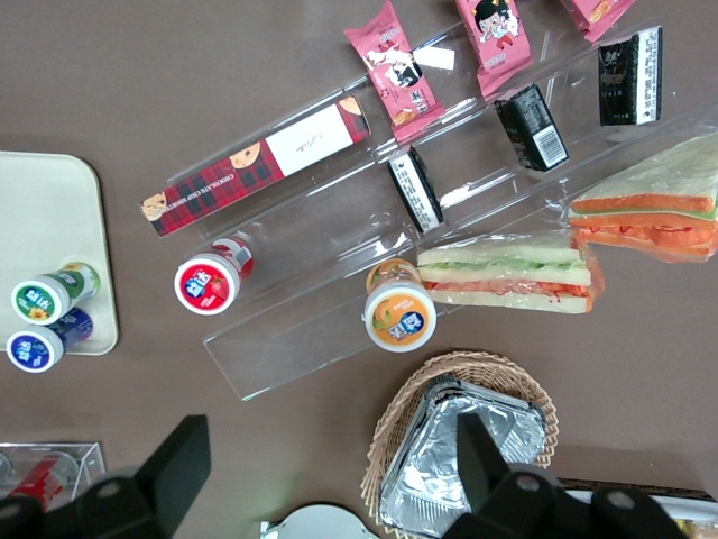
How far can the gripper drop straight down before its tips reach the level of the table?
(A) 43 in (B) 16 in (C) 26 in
B
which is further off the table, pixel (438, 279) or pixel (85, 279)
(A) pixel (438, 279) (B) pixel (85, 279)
A
